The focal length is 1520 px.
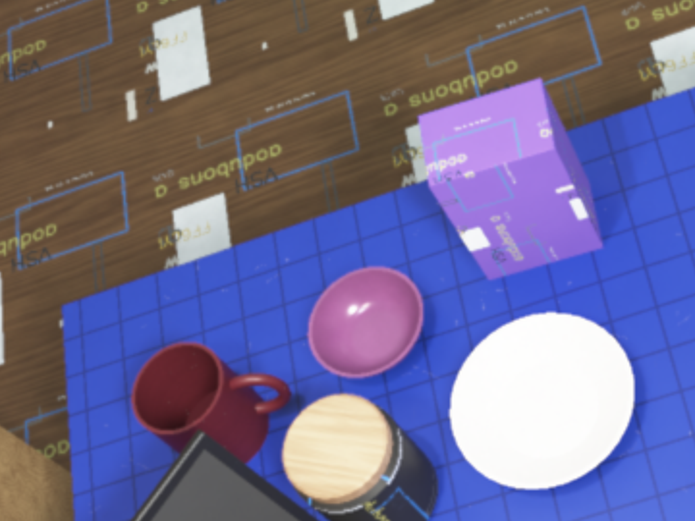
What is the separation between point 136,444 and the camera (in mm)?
1305

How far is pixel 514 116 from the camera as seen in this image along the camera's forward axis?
1129 millimetres

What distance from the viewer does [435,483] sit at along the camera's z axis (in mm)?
1166

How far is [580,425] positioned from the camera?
45.39 inches

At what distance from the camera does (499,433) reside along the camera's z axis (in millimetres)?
1175

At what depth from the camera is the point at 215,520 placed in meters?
1.068

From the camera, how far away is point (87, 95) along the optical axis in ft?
8.092
